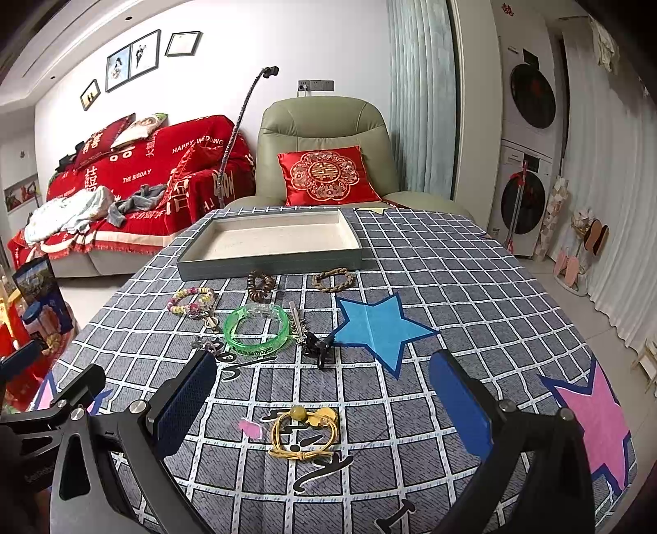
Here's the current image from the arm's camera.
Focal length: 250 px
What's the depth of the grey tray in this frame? ~36.1 centimetres
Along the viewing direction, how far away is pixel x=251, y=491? ~12.9 centimetres
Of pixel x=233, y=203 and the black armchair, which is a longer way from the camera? I don't see any black armchair in this image.
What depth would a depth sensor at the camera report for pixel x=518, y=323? ~26.6 centimetres
